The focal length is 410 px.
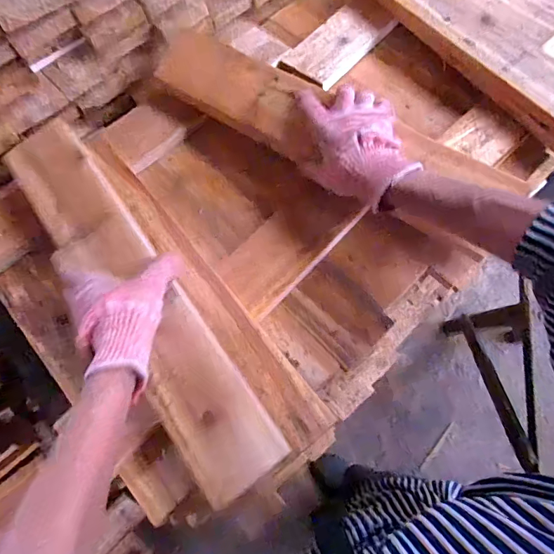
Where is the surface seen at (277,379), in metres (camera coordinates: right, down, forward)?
(0.002, 0.106, 0.423)

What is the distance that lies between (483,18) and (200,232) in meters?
0.511

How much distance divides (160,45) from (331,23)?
0.268m

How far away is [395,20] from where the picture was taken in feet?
2.036

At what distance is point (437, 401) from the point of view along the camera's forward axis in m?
1.299

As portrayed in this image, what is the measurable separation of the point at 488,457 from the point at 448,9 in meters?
1.221

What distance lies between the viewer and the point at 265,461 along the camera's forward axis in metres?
0.366

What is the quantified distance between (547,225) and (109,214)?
44.6cm

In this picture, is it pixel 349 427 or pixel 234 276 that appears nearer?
pixel 234 276

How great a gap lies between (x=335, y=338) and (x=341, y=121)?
245mm

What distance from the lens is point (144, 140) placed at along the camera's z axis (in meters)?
0.589

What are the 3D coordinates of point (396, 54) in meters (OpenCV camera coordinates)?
(0.189, -0.352, 0.628)

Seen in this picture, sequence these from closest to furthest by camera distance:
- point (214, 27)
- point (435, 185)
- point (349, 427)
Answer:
point (435, 185) → point (214, 27) → point (349, 427)

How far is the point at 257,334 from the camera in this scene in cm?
44.5

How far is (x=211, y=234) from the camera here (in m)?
0.537

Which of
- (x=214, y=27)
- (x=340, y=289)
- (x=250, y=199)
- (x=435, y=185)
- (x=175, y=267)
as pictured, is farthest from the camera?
(x=214, y=27)

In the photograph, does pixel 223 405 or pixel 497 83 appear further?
pixel 497 83

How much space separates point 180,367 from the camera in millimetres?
411

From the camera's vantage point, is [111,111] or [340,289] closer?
[340,289]

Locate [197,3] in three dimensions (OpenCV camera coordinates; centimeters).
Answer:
(-11.8, -40.9, 61.6)

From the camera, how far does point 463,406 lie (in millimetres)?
1281

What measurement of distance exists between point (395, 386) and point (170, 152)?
1.038 metres

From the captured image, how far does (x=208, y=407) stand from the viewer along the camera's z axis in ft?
1.294
